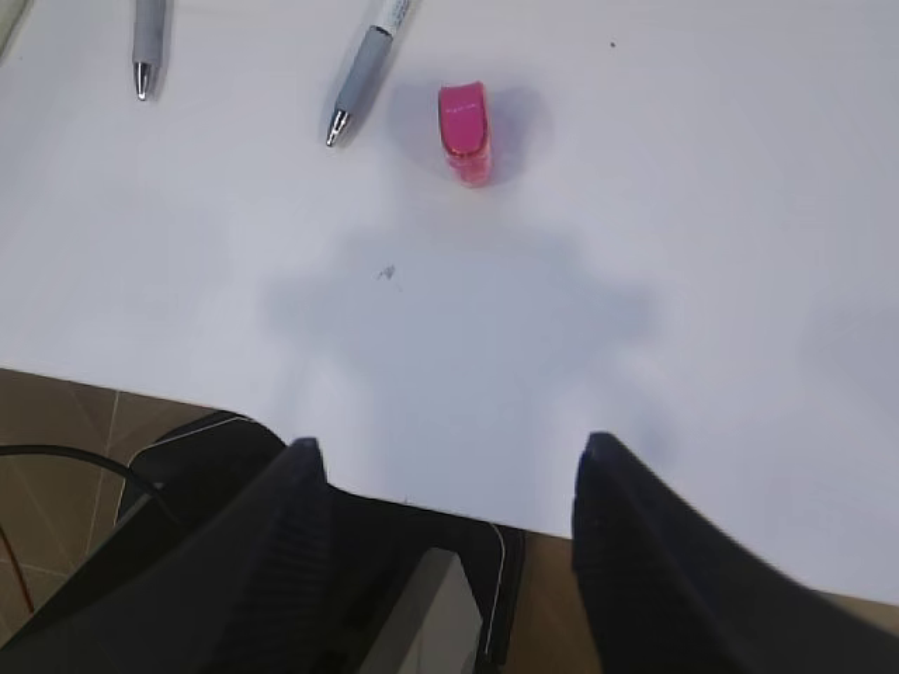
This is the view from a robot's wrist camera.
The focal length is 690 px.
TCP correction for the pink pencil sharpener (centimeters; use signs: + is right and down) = (1.1, -3.4)
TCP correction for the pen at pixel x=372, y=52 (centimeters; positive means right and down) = (-2.7, -5.0)
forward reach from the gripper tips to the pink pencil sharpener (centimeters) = 18.4
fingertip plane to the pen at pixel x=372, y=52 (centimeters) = 22.6
